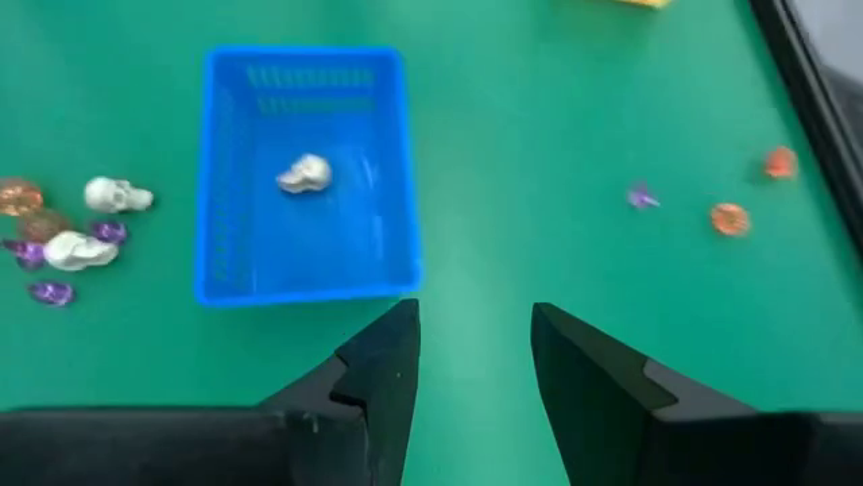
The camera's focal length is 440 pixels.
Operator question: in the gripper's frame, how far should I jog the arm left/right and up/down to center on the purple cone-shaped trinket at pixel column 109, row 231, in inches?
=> The in-plane displacement from the gripper axis to the purple cone-shaped trinket at pixel column 109, row 231 amounts to 8.3 inches to the left and 1.1 inches down.
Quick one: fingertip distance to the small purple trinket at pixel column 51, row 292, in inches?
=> About 10.9 inches from the small purple trinket at pixel column 51, row 292.
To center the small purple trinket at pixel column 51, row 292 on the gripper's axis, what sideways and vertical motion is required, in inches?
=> To line the gripper up with the small purple trinket at pixel column 51, row 292 in its own frame, it should move 9.3 inches to the left and 2.3 inches down.
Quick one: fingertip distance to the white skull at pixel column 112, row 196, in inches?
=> About 10.2 inches from the white skull at pixel column 112, row 196.
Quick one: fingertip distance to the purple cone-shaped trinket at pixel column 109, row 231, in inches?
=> About 10.3 inches from the purple cone-shaped trinket at pixel column 109, row 231.
